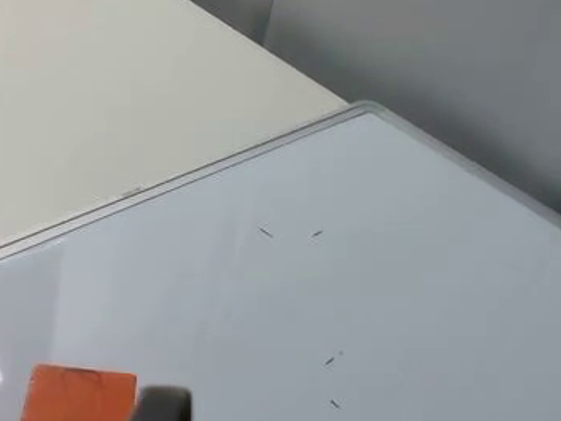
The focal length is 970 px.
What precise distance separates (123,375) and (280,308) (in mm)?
222

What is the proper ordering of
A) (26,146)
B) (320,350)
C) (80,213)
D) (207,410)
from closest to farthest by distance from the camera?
(207,410) → (320,350) → (80,213) → (26,146)

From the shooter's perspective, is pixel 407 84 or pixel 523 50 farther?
pixel 407 84

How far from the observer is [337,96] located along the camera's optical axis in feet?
3.104

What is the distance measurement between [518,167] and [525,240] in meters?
0.106

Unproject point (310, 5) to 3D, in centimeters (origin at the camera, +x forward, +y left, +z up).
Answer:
(100.3, -3.1, 21.2)

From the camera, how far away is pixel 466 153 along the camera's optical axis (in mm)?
920

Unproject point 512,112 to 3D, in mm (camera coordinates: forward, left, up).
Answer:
(869, -203, 87)

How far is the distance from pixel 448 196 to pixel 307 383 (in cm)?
26.9

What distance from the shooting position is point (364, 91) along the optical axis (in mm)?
984

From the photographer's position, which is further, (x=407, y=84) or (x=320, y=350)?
(x=407, y=84)

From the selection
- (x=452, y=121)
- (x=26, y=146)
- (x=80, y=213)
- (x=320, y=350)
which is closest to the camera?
(x=320, y=350)

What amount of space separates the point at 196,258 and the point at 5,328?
15.1 centimetres

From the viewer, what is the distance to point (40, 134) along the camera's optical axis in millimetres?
796

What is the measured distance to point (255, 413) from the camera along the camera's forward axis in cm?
59.3

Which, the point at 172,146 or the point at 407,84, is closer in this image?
the point at 172,146

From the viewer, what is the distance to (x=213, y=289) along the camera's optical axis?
67.5 centimetres

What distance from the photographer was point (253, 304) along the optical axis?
67.1 centimetres

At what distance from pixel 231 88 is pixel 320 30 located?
0.141m

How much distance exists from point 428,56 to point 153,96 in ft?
0.851

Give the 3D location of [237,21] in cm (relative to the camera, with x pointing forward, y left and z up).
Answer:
(108.9, 4.8, 21.4)

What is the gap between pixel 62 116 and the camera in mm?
824

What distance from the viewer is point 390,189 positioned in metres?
0.818
